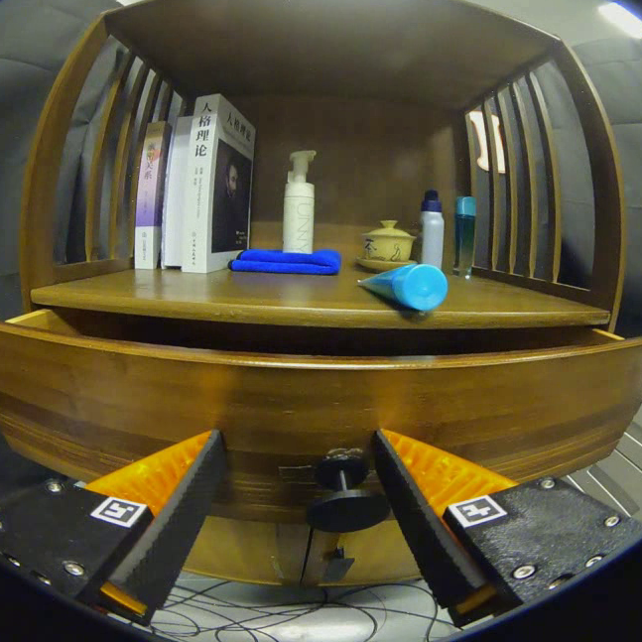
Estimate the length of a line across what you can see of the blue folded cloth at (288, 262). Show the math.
Real span ≈ 13.5 cm
Edges: (231, 261), (340, 263)
Span in pixels = √((340 − 231)² + (263 − 261)²) = 109 px
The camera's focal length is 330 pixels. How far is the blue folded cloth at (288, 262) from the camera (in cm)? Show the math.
Depth = focal length × real span ÷ span in pixels = 330 × 13.5 ÷ 109 = 40.9 cm
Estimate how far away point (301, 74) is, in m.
0.411
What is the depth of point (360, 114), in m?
0.503
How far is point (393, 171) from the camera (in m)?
0.523
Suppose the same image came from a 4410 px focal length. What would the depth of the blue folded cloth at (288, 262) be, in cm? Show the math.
Depth = focal length × real span ÷ span in pixels = 4410 × 13.5 ÷ 109 = 546.2 cm
